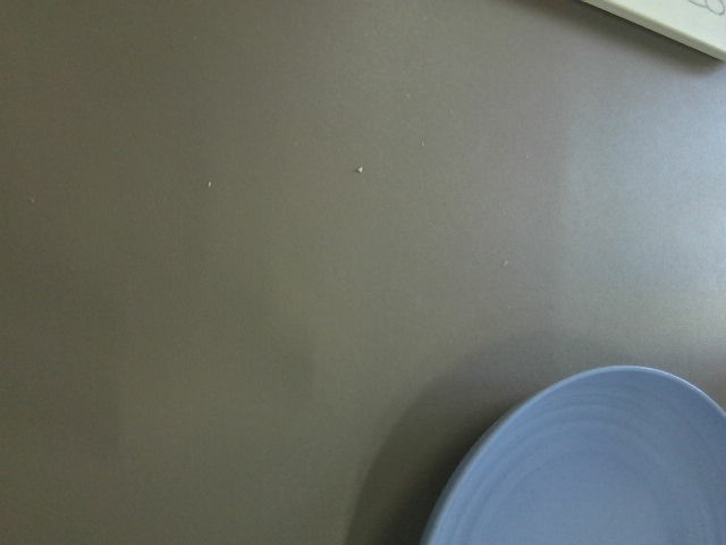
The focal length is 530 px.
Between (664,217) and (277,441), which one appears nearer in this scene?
(277,441)

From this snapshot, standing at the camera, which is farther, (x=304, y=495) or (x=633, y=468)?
(x=633, y=468)

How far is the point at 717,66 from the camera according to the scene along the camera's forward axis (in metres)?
0.336

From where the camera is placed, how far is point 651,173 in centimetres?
30.6

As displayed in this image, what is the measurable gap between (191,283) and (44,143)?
7.2cm

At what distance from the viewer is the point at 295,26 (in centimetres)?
23.1

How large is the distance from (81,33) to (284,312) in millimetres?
132

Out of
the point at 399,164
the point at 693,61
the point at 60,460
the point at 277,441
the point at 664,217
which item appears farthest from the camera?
the point at 693,61

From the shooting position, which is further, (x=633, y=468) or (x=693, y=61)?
(x=693, y=61)

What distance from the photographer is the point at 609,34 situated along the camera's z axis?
0.302 metres

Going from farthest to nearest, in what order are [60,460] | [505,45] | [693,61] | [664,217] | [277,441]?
[693,61]
[664,217]
[505,45]
[277,441]
[60,460]

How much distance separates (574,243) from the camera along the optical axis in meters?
0.281

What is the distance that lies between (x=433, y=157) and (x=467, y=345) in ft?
0.300

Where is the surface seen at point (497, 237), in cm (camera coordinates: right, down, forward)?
(6.7, -1.9, 26.2)

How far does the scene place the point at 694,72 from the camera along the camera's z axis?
12.88 inches

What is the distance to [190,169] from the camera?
0.210 metres

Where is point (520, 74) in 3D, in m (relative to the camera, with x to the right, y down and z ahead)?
(0.082, -0.105, 0.276)

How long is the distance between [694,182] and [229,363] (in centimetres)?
29.2

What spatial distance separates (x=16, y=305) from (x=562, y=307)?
242 mm

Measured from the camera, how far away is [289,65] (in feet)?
0.751

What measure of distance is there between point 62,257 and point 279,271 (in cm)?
8.0

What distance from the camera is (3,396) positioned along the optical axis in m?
0.181

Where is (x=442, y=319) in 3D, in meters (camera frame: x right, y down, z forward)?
(0.037, 0.021, 0.247)
